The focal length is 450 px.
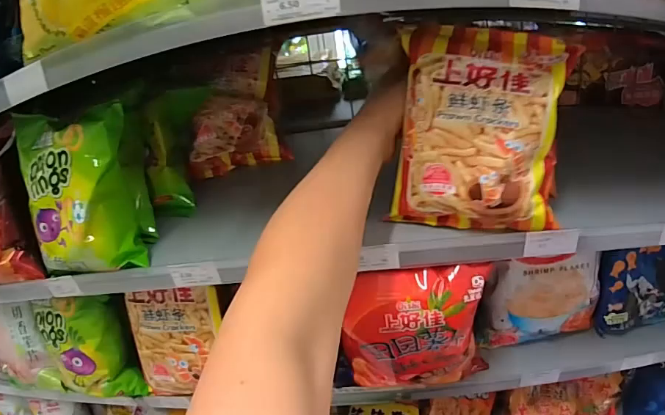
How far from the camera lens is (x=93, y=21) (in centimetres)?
29.5

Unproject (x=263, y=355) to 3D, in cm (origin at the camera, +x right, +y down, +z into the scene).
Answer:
(-3.8, 7.6, 22.5)

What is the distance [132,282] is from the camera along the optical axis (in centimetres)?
43.7

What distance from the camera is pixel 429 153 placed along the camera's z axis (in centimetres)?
37.7

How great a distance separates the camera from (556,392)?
0.596 meters

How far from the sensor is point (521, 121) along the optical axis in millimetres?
335

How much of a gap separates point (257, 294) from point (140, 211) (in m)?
0.286

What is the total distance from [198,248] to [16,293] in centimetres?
26.4

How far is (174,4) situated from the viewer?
0.312m

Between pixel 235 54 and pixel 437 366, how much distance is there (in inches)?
18.31

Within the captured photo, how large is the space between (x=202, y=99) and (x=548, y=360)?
556 mm

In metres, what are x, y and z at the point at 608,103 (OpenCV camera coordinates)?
(0.426, -0.179, 0.608)

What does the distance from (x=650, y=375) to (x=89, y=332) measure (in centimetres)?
82.4

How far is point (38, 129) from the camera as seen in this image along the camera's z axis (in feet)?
1.293

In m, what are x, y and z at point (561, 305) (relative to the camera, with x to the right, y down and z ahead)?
(0.278, 0.116, 0.491)

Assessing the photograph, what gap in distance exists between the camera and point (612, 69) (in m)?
0.579

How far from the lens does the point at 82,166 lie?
0.381 meters
